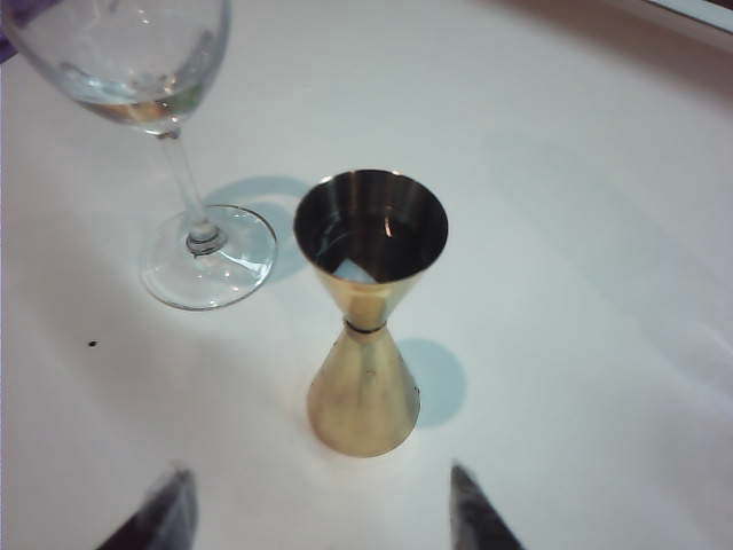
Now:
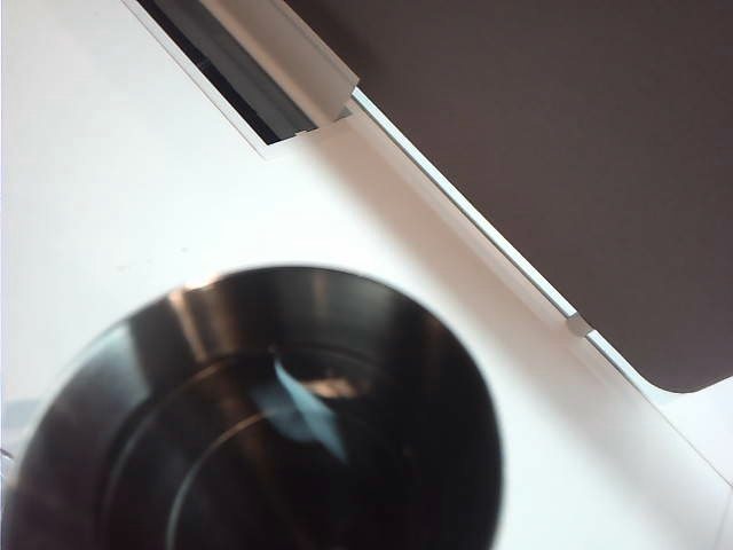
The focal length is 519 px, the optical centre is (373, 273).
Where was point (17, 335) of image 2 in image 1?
[234, 138]
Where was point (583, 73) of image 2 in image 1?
out of view
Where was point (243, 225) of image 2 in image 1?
[400, 41]
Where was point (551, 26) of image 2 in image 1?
out of view
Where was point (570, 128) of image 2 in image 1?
out of view
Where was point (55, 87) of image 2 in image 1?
out of view
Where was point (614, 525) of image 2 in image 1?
out of view
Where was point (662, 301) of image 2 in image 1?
out of view
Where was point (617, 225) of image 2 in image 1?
out of view
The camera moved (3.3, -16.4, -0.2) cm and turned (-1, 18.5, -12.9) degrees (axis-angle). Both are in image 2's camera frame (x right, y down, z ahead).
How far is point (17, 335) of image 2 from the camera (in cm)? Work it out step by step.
Match in image 1: (234, 138)
Lens distortion: small
Without the rotation = (234, 138) rotated by (1, -18.5, 12.9) degrees = (73, 55)
Shift in y = 55 - 335 = -280 px
Pixels from centre = 55 - 273 = -218 px
Depth = (focal length * move down - pixels from centre * move ahead) / shift = (519 * (-16.4) - (-218) * (-0.2)) / (-280) = (-8511.6 - 43.6) / (-280) = -8555.2 / (-280) = 30.6 cm
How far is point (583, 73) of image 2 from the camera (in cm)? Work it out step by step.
Match in image 1: out of view, so can't triangulate
Depth by eye ≈ 39.0 cm
